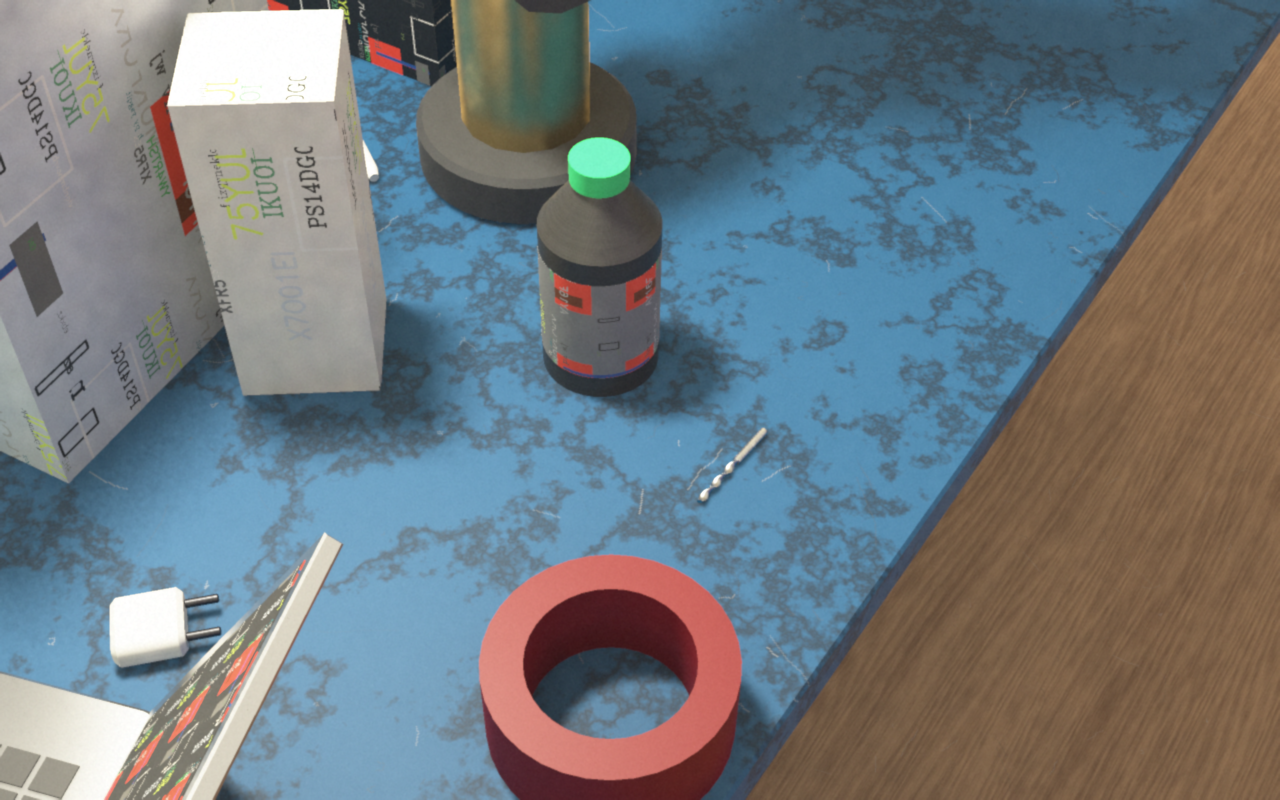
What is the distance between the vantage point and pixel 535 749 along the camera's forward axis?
65.9cm

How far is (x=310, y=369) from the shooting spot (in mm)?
839

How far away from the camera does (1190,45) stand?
3.521 feet

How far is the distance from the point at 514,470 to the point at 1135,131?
0.474 meters

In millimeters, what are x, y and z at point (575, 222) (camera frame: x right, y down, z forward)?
(-32, -87, 780)

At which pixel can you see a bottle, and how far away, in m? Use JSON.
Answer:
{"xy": [600, 275], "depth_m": 0.787}

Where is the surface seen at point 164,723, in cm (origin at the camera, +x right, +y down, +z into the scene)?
(-19.2, 13.1, 64.1)

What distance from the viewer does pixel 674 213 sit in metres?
0.953

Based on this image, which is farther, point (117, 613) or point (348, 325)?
point (348, 325)

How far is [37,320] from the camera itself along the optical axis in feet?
2.437

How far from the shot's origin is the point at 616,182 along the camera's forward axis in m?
0.767

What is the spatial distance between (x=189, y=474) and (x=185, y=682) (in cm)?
18.1

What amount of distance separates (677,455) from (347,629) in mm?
192

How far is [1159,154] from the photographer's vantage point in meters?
0.996

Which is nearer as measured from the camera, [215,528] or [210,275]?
[215,528]

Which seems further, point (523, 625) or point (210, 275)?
point (210, 275)

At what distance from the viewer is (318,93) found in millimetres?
712

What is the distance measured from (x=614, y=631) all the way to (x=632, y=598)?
0.030 metres
